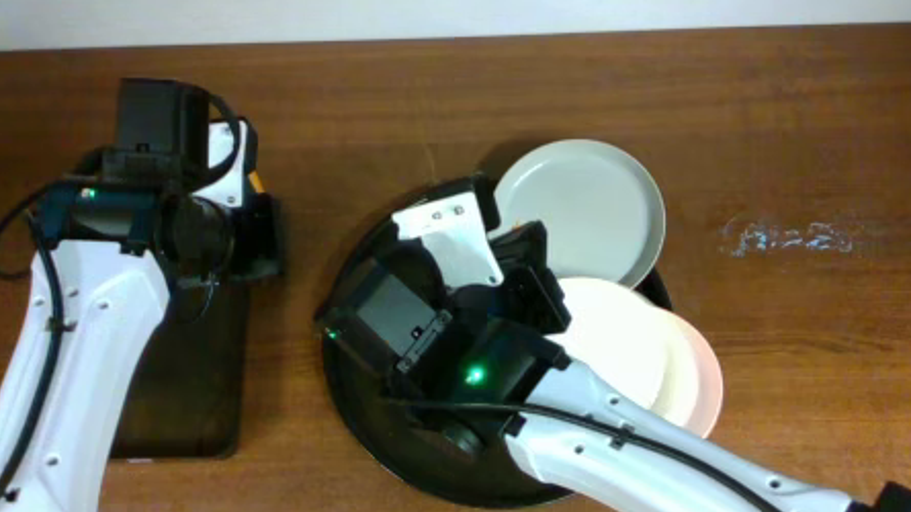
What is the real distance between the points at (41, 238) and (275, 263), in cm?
21.1
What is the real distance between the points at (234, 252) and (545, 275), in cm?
23.4
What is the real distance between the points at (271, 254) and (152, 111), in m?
0.154
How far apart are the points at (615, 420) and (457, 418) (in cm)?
9.4
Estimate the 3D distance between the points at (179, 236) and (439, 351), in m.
0.172
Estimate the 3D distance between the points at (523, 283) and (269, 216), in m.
0.208
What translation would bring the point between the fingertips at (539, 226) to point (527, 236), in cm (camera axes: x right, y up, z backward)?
-1.2, -1.1, 3.5
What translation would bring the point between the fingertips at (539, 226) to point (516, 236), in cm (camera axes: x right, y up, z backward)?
-2.2, -1.3, 5.7
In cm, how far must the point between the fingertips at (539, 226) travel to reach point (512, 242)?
7.8
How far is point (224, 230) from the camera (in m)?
0.676
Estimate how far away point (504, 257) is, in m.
0.659
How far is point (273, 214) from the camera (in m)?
0.718
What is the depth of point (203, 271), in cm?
68.0
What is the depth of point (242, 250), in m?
0.712
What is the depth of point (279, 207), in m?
0.729
